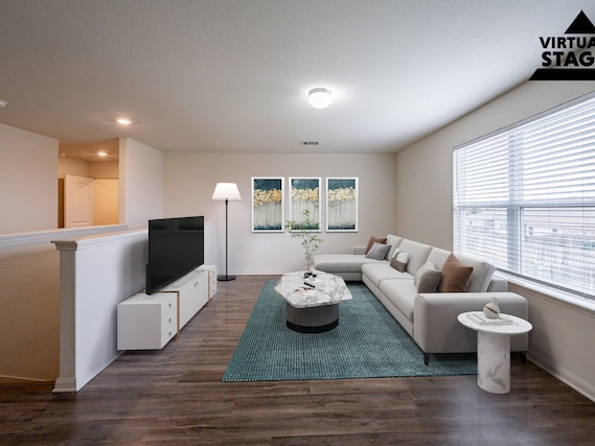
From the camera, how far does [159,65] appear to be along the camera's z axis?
236 cm

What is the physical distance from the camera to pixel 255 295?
4490 millimetres

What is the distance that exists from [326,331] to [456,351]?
129 cm

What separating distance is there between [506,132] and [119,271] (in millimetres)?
4246

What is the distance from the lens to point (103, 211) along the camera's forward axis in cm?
676

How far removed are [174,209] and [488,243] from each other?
18.4 feet

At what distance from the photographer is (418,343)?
98.0 inches

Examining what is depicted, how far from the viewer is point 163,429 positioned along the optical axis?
1.75 metres

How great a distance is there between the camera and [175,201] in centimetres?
590

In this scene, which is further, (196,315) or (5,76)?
(196,315)

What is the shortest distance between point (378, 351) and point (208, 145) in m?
4.48

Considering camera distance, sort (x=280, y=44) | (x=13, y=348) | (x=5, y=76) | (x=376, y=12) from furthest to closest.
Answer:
(x=13, y=348) → (x=5, y=76) → (x=280, y=44) → (x=376, y=12)

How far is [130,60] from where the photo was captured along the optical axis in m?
2.28

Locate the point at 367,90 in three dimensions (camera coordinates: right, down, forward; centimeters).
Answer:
(72, -136, 279)

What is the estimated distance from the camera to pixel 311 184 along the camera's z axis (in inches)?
234

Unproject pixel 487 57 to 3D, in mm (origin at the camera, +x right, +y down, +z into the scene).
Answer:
(1534, -1329, 2156)

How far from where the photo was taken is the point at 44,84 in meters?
2.70

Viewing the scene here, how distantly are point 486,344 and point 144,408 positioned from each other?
8.24 feet

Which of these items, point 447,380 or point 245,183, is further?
point 245,183

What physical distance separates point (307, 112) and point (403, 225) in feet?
11.1

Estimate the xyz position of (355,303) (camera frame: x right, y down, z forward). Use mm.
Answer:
(840, 1166, 3953)

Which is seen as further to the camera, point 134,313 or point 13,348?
point 13,348

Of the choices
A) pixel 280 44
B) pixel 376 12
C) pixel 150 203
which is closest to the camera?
pixel 376 12
